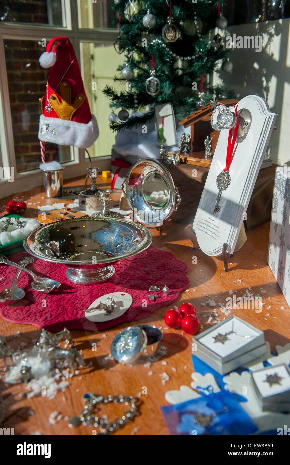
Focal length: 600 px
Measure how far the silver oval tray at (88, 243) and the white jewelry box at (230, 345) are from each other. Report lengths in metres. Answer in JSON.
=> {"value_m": 0.340}
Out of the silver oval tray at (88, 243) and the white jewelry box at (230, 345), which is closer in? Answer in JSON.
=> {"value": "white jewelry box"}
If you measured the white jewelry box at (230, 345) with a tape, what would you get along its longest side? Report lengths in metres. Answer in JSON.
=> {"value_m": 0.103}
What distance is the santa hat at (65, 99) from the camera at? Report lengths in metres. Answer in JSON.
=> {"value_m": 1.416}
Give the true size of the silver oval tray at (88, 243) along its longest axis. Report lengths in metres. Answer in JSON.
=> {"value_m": 0.224}
